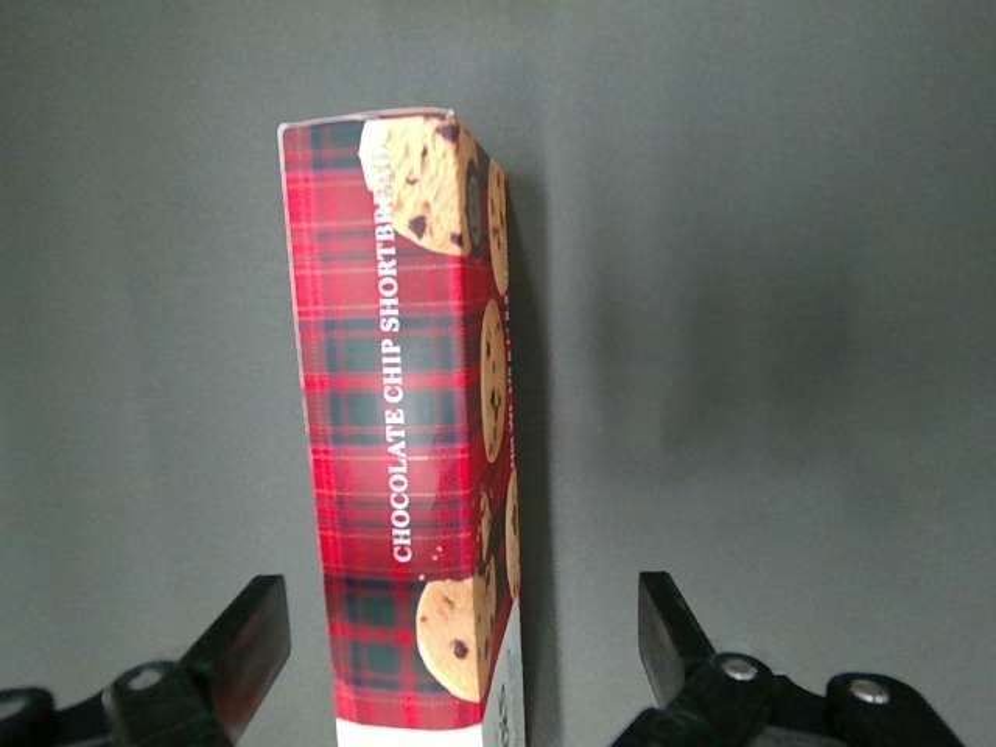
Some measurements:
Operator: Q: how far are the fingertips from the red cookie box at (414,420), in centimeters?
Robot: The distance from the fingertips to the red cookie box at (414,420) is 5.1 cm.
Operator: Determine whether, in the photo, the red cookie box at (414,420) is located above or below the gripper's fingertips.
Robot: In the photo, the red cookie box at (414,420) is above the gripper's fingertips.
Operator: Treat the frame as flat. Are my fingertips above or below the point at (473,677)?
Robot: In the frame, the fingertips are above the point at (473,677).
